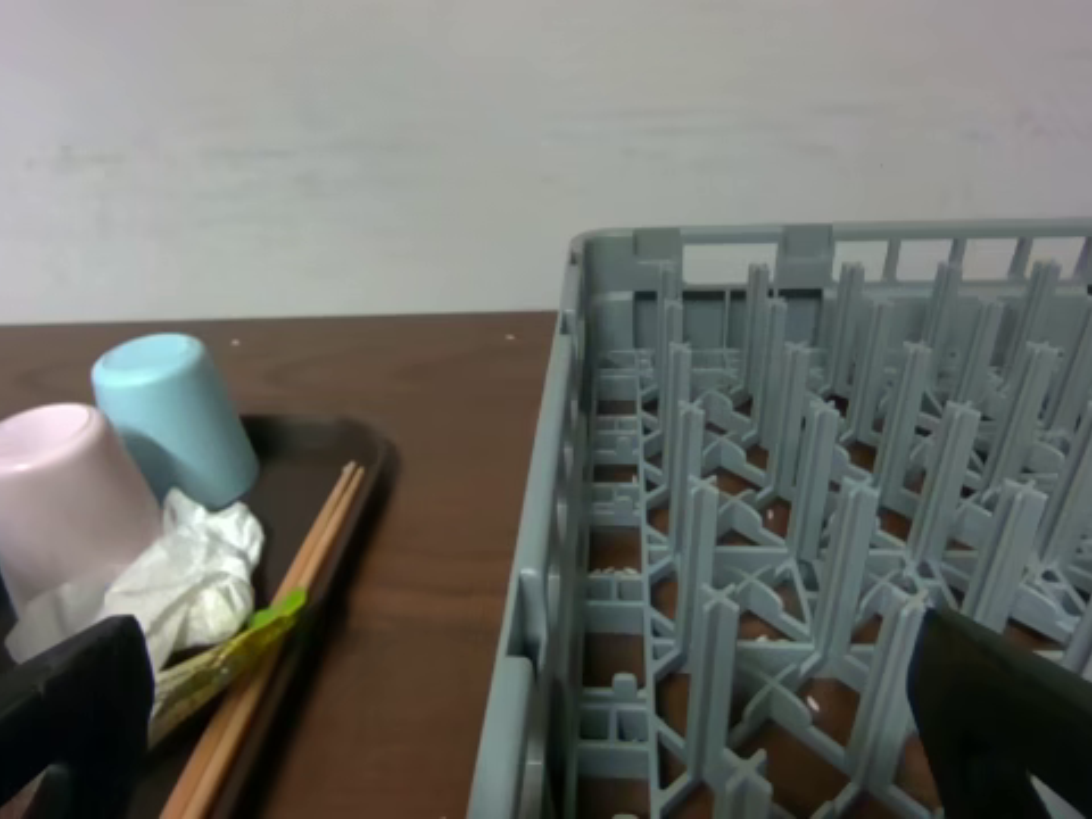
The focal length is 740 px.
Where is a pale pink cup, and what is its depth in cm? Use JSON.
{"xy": [64, 497], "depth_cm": 30.7}
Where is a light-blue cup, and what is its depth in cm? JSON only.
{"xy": [160, 387], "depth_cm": 36.7}
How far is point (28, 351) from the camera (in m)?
0.61
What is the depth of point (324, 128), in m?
0.56
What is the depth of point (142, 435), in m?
0.37
